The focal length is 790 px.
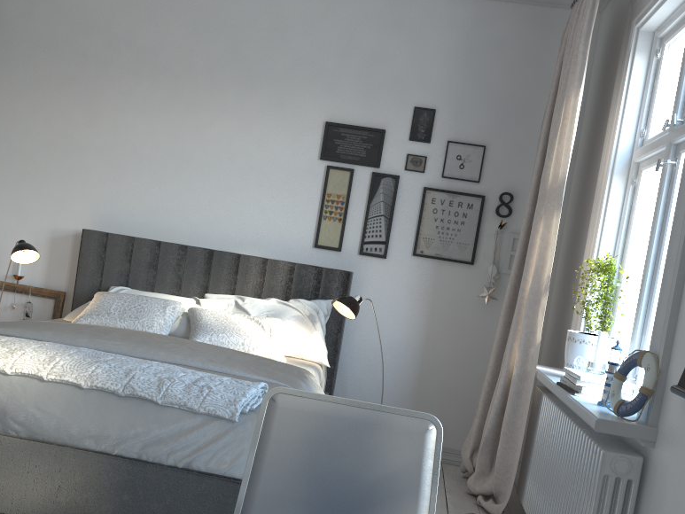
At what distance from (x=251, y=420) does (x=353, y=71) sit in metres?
2.75

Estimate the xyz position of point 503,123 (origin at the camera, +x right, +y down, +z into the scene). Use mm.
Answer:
(949, -783, 4721)

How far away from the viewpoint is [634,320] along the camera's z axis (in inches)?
124

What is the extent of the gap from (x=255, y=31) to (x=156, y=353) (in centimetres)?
232

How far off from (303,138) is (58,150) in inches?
61.7

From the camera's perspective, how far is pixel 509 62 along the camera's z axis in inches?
186

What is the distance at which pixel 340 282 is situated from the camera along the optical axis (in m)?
4.63

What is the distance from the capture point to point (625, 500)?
249 centimetres

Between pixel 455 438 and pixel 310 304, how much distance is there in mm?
1209

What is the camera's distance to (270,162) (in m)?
4.84

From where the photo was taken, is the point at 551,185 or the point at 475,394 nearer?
the point at 551,185

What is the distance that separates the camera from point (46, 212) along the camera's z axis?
4974 mm

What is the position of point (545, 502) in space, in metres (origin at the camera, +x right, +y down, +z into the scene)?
(0.82, 0.99, 3.15)

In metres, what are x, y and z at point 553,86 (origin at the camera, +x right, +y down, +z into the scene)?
(1.11, -0.90, 4.24)

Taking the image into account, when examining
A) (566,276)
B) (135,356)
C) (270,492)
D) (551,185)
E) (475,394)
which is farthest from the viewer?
(475,394)

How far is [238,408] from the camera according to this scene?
2644mm

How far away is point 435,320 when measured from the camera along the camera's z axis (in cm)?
474

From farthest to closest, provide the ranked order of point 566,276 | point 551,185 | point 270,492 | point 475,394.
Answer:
point 475,394 → point 566,276 → point 551,185 → point 270,492

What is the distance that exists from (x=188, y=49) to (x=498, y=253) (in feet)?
7.45

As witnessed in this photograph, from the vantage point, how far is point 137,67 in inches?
194

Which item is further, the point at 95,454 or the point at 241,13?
the point at 241,13

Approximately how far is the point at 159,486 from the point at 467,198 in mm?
2742

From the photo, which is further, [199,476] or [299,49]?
[299,49]
